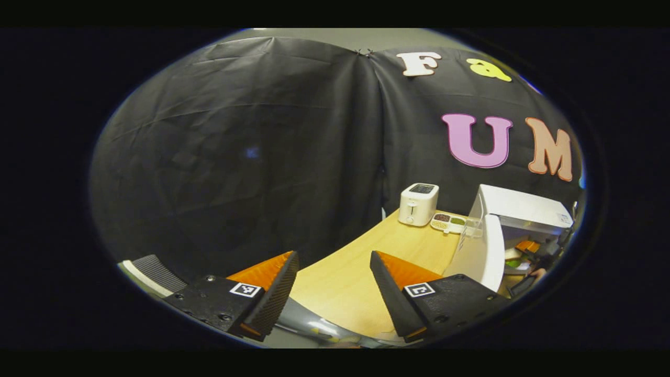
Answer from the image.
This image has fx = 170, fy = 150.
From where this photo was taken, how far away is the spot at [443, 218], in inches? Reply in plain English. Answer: Looking through the camera, the spot at [443, 218] is about 23.8 in away.
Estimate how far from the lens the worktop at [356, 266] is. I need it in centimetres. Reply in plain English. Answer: Looking through the camera, the worktop at [356, 266] is about 41.8 cm away.
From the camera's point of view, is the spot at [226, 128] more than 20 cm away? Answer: yes
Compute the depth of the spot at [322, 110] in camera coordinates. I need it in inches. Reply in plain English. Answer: The depth of the spot at [322, 110] is 23.6 in.
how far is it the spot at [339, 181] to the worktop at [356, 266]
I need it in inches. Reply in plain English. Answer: The estimated distance from the worktop at [356, 266] to the spot at [339, 181] is 16.0 in.
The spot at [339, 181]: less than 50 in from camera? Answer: yes
